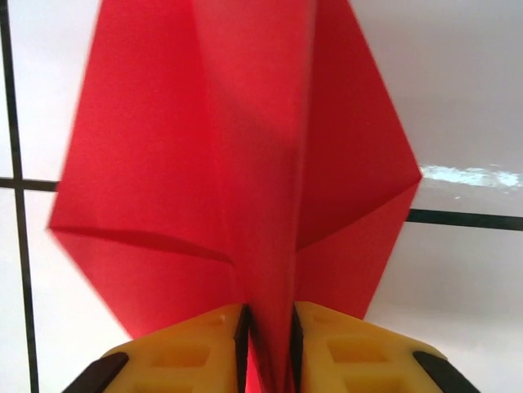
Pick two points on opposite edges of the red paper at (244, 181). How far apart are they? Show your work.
Actual size ~ 11.2 cm
Edge pixels: (71, 140), (404, 219)
Size in pixels = sqrt((404 - 71)**2 + (219 - 140)**2) = 342 px
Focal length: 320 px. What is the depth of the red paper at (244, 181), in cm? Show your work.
Depth = focal length * actual size / size in pixels = 320 * 11.2 / 342 = 10.5 cm
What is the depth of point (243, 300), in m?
0.110
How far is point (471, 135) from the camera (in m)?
0.089
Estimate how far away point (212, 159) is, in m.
0.105
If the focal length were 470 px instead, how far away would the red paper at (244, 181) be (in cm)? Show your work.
Depth = focal length * actual size / size in pixels = 470 * 11.2 / 342 = 15.4 cm
